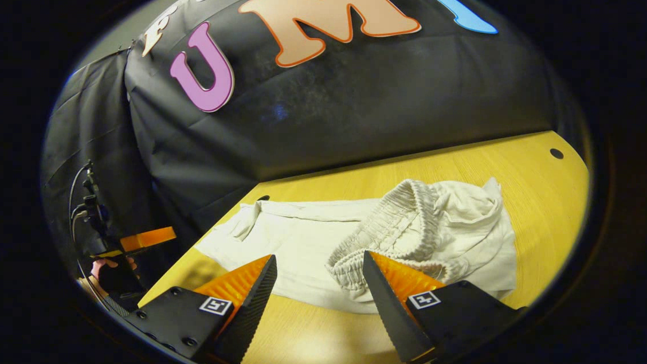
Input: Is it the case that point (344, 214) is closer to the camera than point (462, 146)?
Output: yes
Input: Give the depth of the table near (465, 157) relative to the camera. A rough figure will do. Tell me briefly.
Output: It's roughly 13 in from the lens.
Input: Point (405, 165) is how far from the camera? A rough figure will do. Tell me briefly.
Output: Somewhere near 16 in.
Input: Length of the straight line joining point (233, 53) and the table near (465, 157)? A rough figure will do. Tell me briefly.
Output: Best guess: 25 in.
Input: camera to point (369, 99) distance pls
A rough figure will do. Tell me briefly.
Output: 14 in or so.
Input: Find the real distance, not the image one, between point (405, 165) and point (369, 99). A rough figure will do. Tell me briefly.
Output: Looks like 8 in.
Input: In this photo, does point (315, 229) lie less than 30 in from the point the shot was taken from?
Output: yes
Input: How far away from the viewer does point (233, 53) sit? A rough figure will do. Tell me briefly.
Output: Roughly 12 in.
